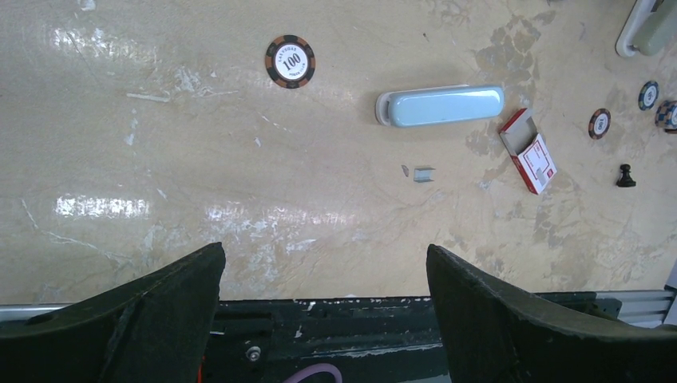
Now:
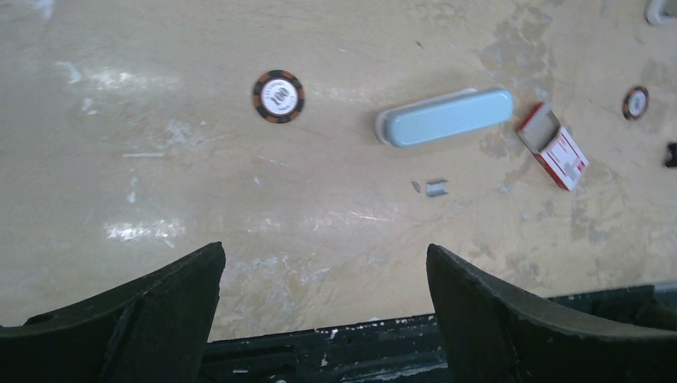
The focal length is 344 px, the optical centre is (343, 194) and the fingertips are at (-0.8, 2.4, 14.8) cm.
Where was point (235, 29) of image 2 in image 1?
out of view
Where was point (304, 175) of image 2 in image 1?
[304, 144]
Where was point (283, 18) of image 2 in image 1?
out of view
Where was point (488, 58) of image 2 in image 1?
[483, 60]
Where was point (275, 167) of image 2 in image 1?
[278, 131]
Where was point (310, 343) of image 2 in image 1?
[288, 313]
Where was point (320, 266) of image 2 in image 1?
[307, 236]
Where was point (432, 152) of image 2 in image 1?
[424, 140]
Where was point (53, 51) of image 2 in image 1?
out of view
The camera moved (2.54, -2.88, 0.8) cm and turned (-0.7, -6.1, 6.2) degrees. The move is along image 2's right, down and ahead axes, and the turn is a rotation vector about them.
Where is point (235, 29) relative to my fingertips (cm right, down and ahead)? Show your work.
In image 1: out of view, so can't triangulate
Depth ≈ 24.3 cm
Right of the camera = (x − centre x) × depth ÷ focal length = (235 − 343) × 24.3 ÷ 344 = -7.6 cm
Down from the camera = (y − centre y) × depth ÷ focal length = (29 − 194) × 24.3 ÷ 344 = -11.7 cm
Offset = (right, down, depth) − fingertips = (-7.6, -11.7, 24.3) − (-0.8, 2.4, 14.8) = (-6.8, -14.1, 9.5) cm
If I closed now, would that point be between the fingertips? no
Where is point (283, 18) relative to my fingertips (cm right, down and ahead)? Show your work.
In image 1: out of view, so can't triangulate
Depth ≈ 25.2 cm
Right of the camera = (x − centre x) × depth ÷ focal length = (283 − 343) × 25.2 ÷ 344 = -4.4 cm
Down from the camera = (y − centre y) × depth ÷ focal length = (18 − 194) × 25.2 ÷ 344 = -12.9 cm
Offset = (right, down, depth) − fingertips = (-4.4, -12.9, 25.2) − (-0.8, 2.4, 14.8) = (-3.6, -15.3, 10.4) cm
If I closed now, would that point be between the fingertips? no
